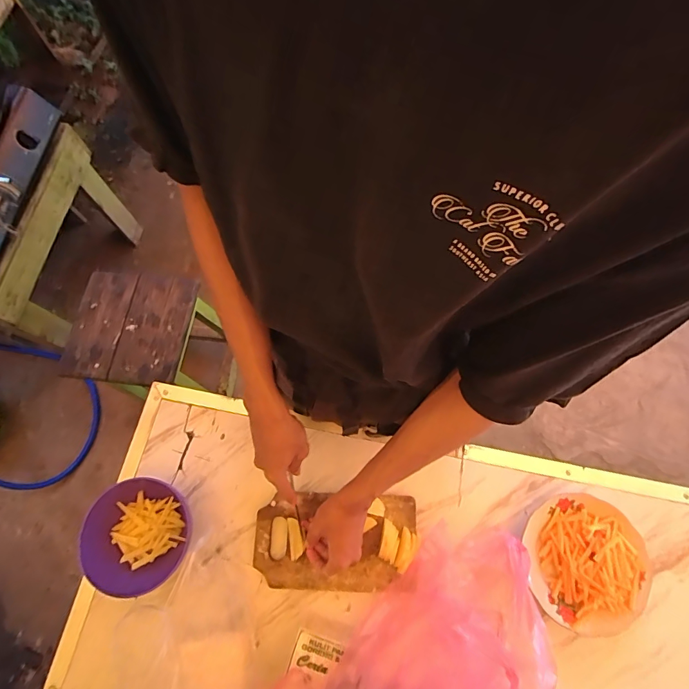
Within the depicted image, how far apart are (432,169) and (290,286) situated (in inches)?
7.26

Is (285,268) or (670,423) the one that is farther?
(670,423)

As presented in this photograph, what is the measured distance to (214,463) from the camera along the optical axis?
65.4cm

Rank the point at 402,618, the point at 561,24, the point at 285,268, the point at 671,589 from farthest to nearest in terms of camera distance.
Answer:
the point at 671,589 → the point at 402,618 → the point at 285,268 → the point at 561,24

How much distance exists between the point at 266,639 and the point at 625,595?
50.7 cm

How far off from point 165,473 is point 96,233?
1.464 m

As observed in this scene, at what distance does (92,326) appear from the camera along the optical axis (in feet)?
3.313

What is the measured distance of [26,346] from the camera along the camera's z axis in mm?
1539

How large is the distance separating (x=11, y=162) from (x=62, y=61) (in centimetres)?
134.4

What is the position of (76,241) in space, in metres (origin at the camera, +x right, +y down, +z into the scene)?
(-1.127, -0.432, 1.658)

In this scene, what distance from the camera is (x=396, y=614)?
1.787 ft

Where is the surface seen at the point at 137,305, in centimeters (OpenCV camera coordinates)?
(-53.6, -10.1, 102.1)

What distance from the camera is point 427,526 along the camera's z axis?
0.605 meters

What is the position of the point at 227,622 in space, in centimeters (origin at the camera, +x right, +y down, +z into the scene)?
(-16.6, 39.6, 56.0)

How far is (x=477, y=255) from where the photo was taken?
0.226m

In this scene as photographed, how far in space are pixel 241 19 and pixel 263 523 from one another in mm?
615

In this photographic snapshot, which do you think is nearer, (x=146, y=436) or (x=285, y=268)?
(x=285, y=268)

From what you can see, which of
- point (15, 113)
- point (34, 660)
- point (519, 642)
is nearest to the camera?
point (519, 642)

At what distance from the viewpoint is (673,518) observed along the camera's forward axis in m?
0.631

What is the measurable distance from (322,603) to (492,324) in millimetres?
512

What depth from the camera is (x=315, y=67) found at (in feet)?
0.636

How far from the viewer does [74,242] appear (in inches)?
64.94

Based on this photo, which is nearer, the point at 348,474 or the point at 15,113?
the point at 348,474
